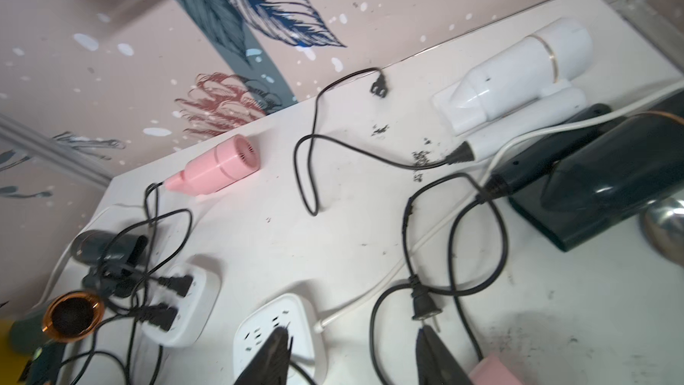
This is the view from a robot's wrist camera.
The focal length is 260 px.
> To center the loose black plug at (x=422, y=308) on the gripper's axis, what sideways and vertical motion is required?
right by 67 mm and down by 118 mm
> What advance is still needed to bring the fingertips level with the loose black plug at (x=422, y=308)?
114 mm
